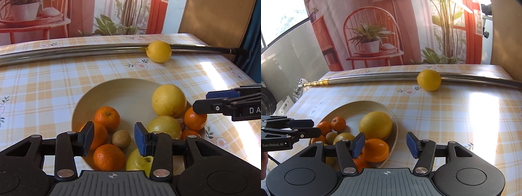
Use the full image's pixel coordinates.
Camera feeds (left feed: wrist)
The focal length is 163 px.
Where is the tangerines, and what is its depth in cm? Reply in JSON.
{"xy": [107, 118], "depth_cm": 21.2}
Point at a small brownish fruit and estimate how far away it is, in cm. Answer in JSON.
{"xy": [120, 139], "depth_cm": 19.2}
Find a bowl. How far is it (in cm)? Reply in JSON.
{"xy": [116, 87], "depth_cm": 28.0}
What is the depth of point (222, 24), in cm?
58.0
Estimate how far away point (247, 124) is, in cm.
26.0
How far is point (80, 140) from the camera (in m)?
0.10
